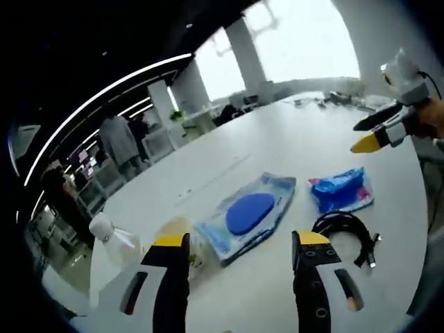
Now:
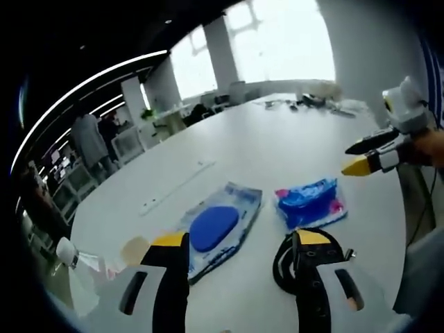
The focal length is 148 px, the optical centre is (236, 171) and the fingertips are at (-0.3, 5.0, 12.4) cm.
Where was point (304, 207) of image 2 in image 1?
[335, 193]
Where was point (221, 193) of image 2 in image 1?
[257, 182]
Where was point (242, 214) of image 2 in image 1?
[277, 200]
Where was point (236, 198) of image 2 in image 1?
[272, 185]
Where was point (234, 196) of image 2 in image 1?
[270, 184]
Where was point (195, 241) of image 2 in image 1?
[232, 224]
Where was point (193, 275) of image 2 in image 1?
[227, 256]
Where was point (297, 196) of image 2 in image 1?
[328, 184]
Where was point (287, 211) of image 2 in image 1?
[320, 197]
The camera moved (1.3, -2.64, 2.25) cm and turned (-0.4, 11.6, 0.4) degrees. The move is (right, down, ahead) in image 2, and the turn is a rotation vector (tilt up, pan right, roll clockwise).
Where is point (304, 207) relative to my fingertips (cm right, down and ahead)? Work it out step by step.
Match in image 1: (335, 193)
Lens distortion: significant, but it mostly cancels in the depth
Without the rotation = (335, 193) rotated by (0.4, -11.6, -0.4) degrees = (296, 189)
Shift in y = 189 - 207 = -18 px
Pixels from centre = 189 - 171 = 18 px
Depth = (focal length * move down - pixels from centre * move ahead) / shift = (148 * (-2.64) - 18 * 2.25) / (-18) = (-390.72 - 40.5) / (-18) = -431.22 / (-18) = 24.0 cm
Right of the camera: about 12.3 cm
Down from the camera: about 6.5 cm
Offset = (right, down, depth) - fingertips = (12.3, 6.5, 24.0) - (-0.3, 5.0, 12.4) = (12.6, 1.5, 11.6) cm
Between the fingers? no
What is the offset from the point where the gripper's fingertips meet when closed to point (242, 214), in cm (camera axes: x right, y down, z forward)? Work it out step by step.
Match in image 1: (277, 200)
Lens distortion: small
Without the rotation = (277, 200) rotated by (0.4, -11.6, -0.4) degrees = (246, 198)
Shift in y = 198 - 214 = -16 px
Pixels from centre = 198 - 171 = 27 px
Depth = (focal length * move down - pixels from centre * move ahead) / shift = (148 * (-2.64) - 27 * 2.25) / (-16) = (-390.72 - 60.75) / (-16) = -451.47 / (-16) = 28.2 cm
Right of the camera: about 1.1 cm
Down from the camera: about 8.4 cm
Offset = (right, down, depth) - fingertips = (1.1, 8.4, 28.2) - (-0.3, 5.0, 12.4) = (1.4, 3.4, 15.8) cm
Between the fingers? no
